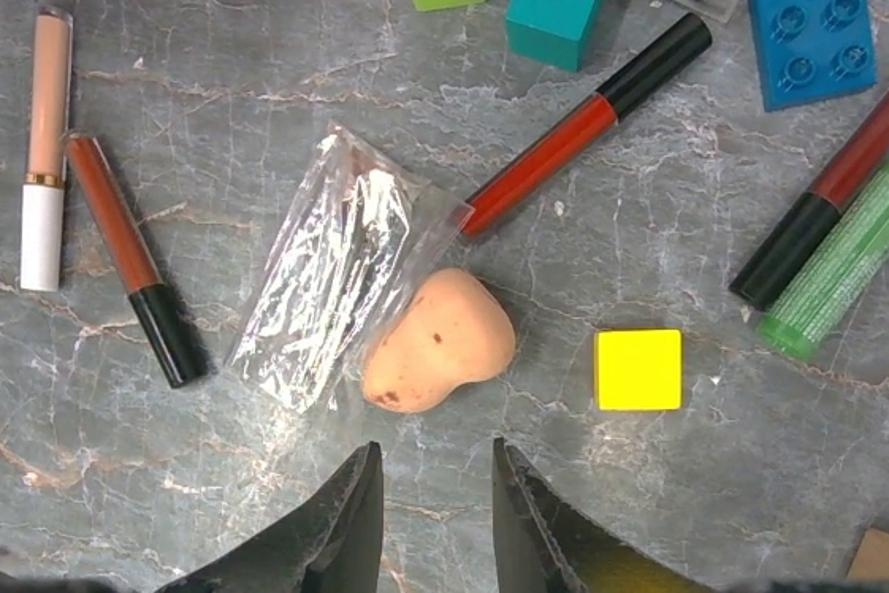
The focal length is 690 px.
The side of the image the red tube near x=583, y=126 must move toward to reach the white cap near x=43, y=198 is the left.
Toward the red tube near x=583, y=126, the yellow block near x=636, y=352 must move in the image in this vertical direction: up.
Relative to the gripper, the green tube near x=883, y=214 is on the right.
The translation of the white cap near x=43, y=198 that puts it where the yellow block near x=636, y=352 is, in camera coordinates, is 0.211 meters to the right, 0.060 meters down and 0.042 meters back.
